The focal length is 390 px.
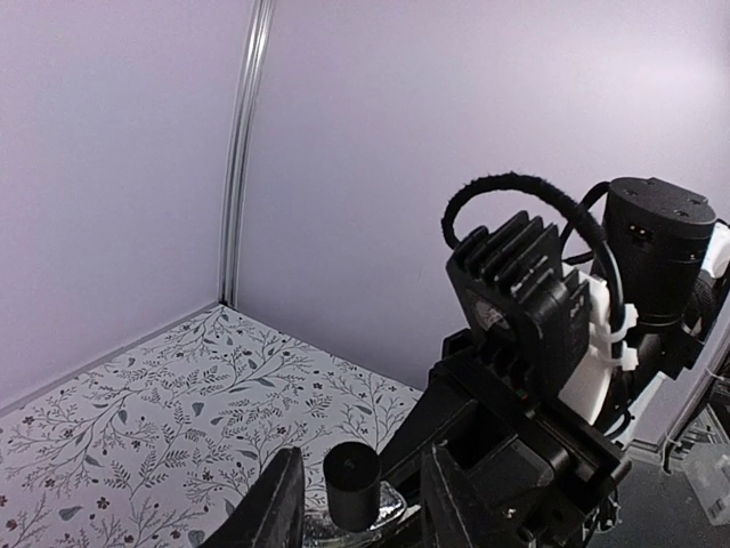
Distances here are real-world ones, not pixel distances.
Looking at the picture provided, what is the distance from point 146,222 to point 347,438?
1.629 ft

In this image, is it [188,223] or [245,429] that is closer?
[245,429]

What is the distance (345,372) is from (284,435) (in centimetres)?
19.7

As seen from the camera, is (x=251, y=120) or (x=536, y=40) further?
(x=251, y=120)

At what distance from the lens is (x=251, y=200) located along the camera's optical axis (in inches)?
31.35

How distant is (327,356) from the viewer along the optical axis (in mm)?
731

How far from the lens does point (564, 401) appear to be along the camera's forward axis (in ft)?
0.43

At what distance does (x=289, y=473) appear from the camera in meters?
0.08

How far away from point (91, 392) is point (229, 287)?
0.42m

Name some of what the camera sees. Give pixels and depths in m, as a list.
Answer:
- black cap (351, 480): 0.088 m
- metal post (242, 148): 0.758 m

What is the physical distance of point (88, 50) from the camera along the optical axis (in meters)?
0.40

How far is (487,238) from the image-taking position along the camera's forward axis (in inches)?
3.77

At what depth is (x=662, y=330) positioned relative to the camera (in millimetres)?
147

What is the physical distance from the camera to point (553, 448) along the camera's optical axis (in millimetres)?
116

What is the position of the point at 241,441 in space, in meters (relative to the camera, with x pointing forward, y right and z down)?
(0.493, -0.169, 0.243)

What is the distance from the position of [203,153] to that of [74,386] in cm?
48.3

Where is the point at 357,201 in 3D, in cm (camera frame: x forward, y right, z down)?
(70.1, -0.7, -12.2)

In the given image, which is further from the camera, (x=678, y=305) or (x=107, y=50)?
(x=107, y=50)
